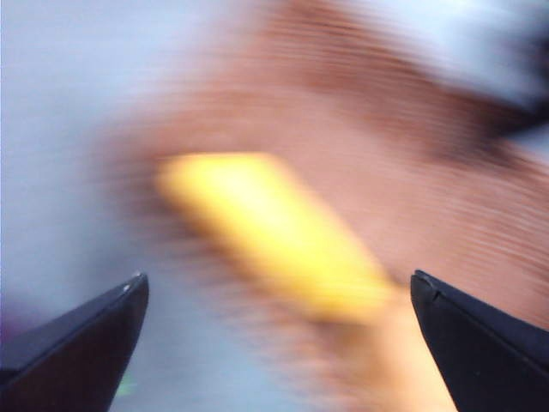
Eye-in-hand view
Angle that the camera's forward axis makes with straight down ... 28 deg
